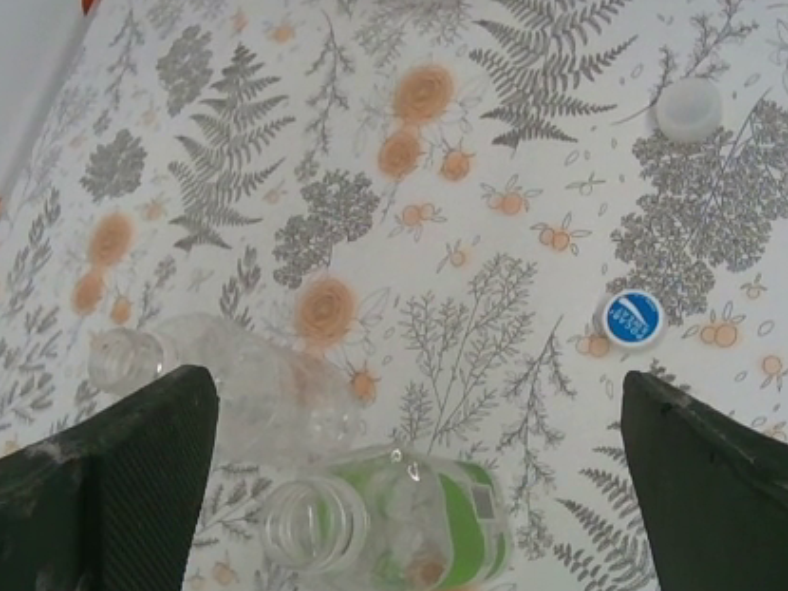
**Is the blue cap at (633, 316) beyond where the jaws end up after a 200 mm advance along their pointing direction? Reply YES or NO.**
NO

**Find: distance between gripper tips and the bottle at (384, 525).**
129 mm

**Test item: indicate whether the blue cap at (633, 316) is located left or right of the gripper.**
right

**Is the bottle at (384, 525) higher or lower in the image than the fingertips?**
lower

